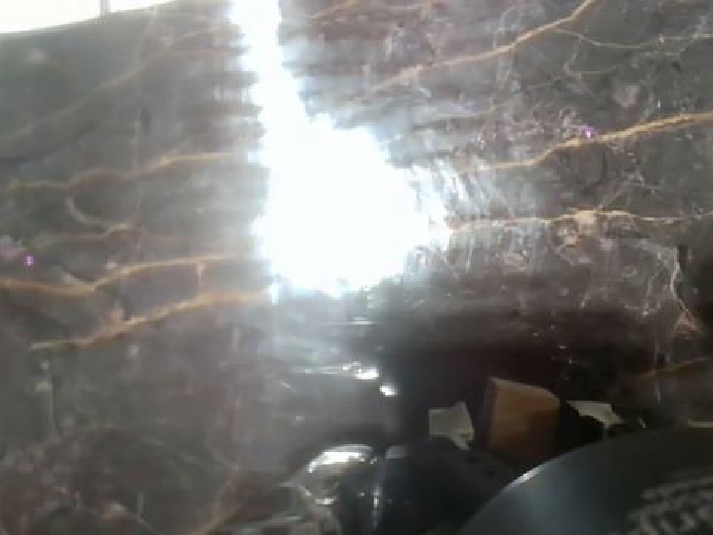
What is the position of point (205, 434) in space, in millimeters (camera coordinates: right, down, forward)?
(-49, 54, 221)

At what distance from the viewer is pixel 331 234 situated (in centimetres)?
22.1

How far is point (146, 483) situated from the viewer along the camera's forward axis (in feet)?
0.73

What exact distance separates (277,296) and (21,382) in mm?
85

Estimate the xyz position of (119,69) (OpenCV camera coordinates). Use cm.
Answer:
(-7.6, -6.4, 22.4)

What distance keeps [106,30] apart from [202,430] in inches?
5.22

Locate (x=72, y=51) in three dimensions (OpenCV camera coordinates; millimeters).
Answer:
(-91, -70, 225)

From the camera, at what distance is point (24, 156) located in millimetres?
224

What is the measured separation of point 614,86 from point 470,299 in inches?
3.35

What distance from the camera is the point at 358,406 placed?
0.721ft

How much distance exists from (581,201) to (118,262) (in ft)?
0.50

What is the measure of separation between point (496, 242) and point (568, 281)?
2.7 centimetres

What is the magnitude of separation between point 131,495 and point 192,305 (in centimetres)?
6.4

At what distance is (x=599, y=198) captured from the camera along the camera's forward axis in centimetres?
21.8

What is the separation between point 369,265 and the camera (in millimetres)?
220

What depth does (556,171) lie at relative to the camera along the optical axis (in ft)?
0.72

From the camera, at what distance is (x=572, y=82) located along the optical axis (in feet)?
0.72

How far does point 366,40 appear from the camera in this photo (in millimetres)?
222
